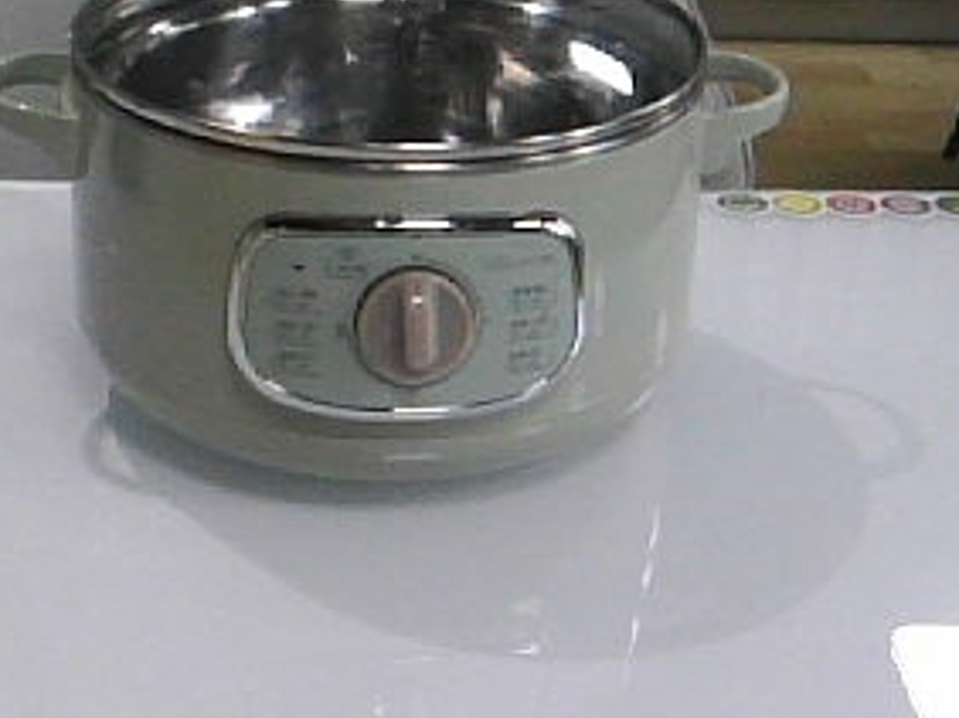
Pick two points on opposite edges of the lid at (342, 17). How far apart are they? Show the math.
Actual size: about 23.3 cm
Opposite edges: (79, 17), (692, 17)
Apparent size = 692 - 79 = 613 px
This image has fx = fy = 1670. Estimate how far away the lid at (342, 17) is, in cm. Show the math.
Distance from the camera = focal length * actual size / apparent size = 1670 * 23.3 / 613 = 63.5 cm
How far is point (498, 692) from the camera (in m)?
0.527
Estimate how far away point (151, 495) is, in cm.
61.7
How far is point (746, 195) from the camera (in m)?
0.866
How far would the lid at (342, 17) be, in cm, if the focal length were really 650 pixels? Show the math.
Distance from the camera = focal length * actual size / apparent size = 650 * 23.3 / 613 = 24.7 cm
